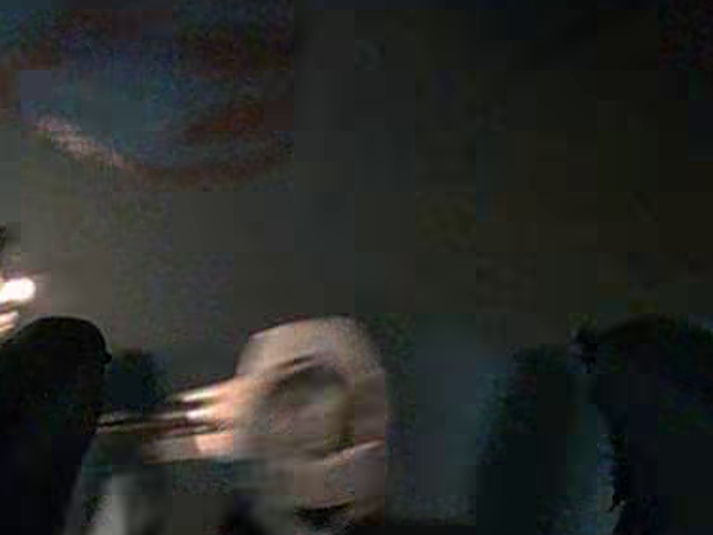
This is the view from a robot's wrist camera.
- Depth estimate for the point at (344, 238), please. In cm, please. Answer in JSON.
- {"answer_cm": 11.5}
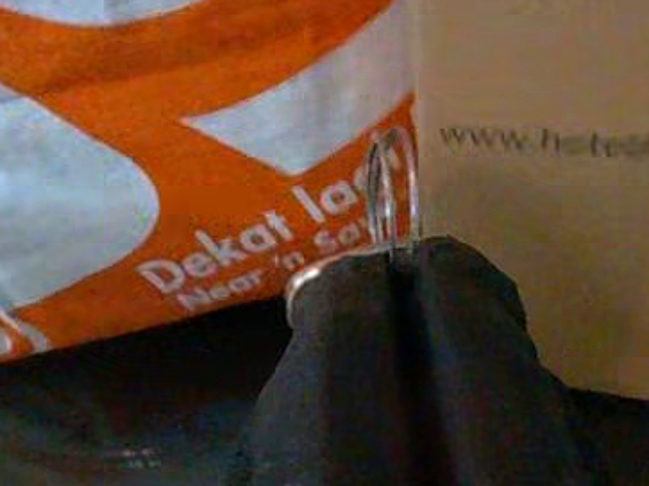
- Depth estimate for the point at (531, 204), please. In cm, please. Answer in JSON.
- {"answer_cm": 19.3}
